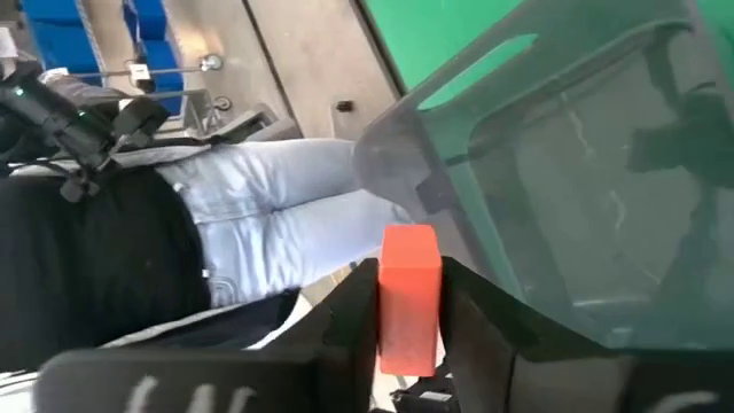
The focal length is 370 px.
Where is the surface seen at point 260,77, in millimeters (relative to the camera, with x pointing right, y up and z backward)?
(-645, 791, -2228)

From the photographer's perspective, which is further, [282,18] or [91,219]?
[282,18]

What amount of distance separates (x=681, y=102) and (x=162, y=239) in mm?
596

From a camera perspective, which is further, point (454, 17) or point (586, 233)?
point (454, 17)

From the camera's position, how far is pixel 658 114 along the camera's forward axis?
152 millimetres

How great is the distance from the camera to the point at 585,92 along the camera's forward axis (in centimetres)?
17.0

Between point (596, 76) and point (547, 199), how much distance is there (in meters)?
0.065

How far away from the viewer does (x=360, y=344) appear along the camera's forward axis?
6.4 centimetres

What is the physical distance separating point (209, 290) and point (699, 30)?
0.612 metres

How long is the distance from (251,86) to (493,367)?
8.383ft

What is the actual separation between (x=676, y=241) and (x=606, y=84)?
7.5 centimetres

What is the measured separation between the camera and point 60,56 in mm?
2183

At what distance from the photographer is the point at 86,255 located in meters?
0.497

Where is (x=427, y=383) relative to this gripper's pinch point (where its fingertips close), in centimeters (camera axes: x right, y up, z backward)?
(5.5, -17.6, -30.3)

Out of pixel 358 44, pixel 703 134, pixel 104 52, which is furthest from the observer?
pixel 104 52

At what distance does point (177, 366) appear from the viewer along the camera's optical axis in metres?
0.035

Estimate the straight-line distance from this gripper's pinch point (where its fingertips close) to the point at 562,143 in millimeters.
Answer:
127

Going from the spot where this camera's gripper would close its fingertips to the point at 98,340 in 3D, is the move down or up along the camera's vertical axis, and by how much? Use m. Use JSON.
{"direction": "down", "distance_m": 0.151}

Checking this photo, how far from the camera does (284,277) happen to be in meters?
0.644

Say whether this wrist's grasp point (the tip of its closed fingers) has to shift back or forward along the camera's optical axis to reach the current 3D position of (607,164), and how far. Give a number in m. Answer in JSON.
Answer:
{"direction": "forward", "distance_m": 0.063}

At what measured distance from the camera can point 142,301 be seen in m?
0.518

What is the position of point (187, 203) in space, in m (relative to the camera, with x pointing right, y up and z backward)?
(-0.287, 0.008, -0.589)

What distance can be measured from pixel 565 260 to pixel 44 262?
0.580 meters

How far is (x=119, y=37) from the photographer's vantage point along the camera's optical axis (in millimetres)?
2659

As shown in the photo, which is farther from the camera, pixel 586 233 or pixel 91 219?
pixel 91 219

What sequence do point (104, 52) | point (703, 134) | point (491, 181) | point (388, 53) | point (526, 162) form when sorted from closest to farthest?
1. point (703, 134)
2. point (526, 162)
3. point (491, 181)
4. point (388, 53)
5. point (104, 52)

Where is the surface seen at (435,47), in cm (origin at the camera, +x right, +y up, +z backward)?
(4.2, 10.1, -23.1)
